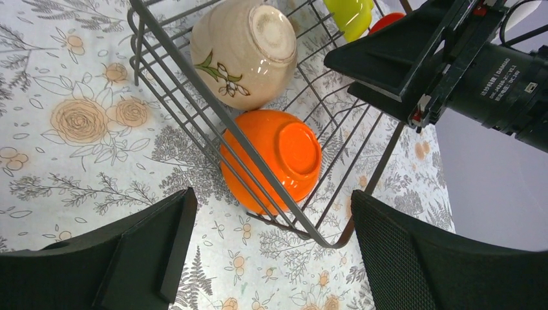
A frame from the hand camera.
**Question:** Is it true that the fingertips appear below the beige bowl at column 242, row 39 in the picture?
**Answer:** yes

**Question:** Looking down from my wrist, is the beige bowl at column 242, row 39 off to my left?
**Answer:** yes

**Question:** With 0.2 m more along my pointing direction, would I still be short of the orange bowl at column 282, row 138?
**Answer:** no

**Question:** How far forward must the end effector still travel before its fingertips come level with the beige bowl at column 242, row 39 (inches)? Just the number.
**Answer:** 6.3

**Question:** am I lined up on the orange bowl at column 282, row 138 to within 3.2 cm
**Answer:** no

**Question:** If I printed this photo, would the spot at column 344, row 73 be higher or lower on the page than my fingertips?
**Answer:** higher

